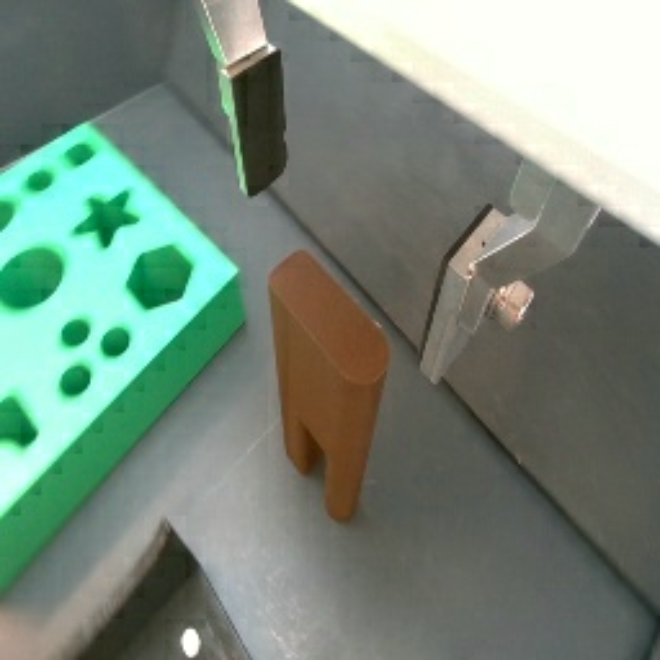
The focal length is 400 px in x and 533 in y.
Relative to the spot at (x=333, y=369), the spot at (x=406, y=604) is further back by 93 mm.
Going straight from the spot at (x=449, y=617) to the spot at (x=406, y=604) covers 28 mm.
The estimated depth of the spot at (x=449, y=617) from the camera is 258 mm.
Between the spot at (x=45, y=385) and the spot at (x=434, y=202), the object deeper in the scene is the spot at (x=434, y=202).
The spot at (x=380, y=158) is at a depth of 355 mm.
